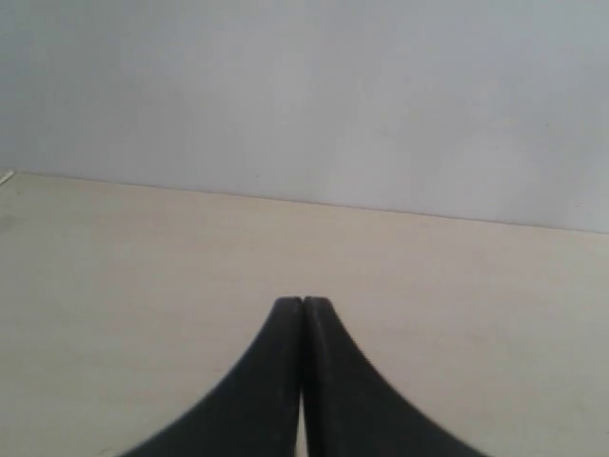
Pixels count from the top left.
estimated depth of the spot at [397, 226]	68.4 cm
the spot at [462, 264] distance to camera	61.4 cm
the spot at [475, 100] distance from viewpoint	64.1 cm
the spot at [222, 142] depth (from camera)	65.7 cm
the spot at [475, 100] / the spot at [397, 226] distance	20.3 cm
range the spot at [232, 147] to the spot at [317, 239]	17.9 cm
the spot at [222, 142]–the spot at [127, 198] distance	15.3 cm
